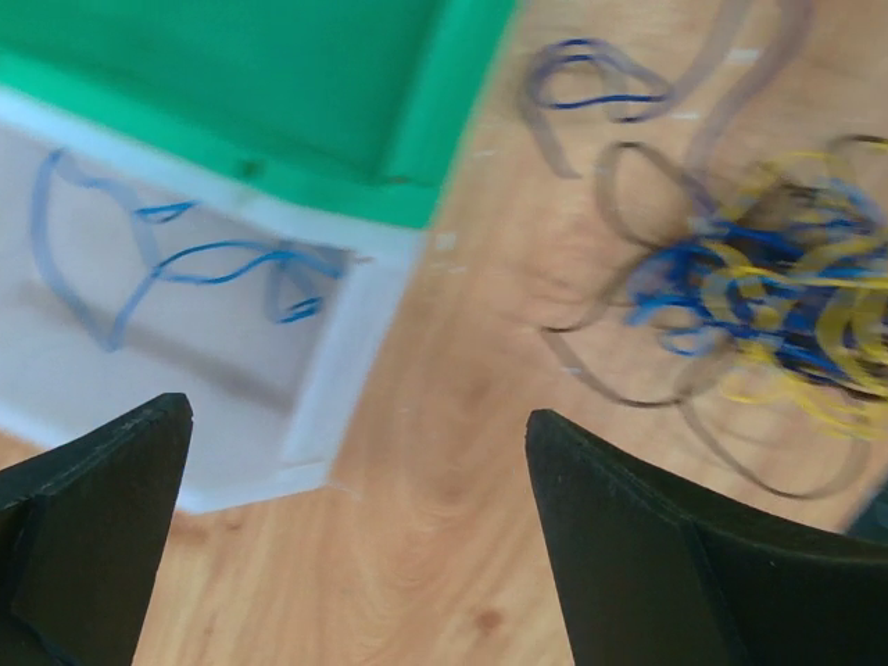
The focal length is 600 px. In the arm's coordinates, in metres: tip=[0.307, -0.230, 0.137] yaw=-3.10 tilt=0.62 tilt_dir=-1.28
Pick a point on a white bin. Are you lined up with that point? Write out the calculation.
White bin: pixel (343, 361)
Spot straight below the gripper: (409, 308)
Error right in the image: about -0.021 m
Error up in the image: about -0.013 m
Image right, in the arm's axes = (cos(yaw), sin(yaw)) = (cos(-3.10), sin(-3.10)) = (-0.999, -0.042)
Image up, in the arm's axes = (-sin(yaw), cos(yaw)) = (0.042, -0.999)
Move = error right * image right + error up * image up = -0.021 * (-0.999, -0.042) + (-0.013) * (0.042, -0.999) = (0.020, 0.014) m
Target = tip + move = (0.307, -0.230) + (0.020, 0.014) = (0.327, -0.216) m
Distance to move = sqrt(0.020^2 + 0.014^2) = 0.024 m
Lined up (within 0.02 m)? 0.024 >= 0.02, so no
